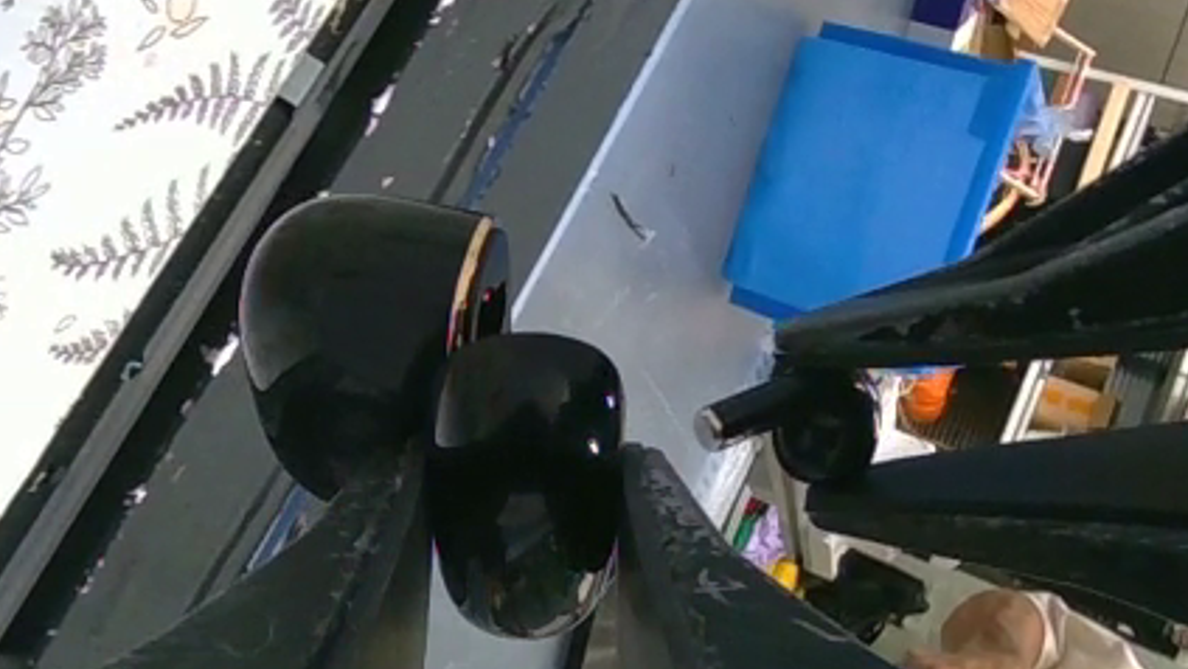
The physical width of the earbud seen at 526,431 comes out to 2.1cm.
Comparing the earbud seen at 526,431 with the blue bin, the object at greater depth is the blue bin.
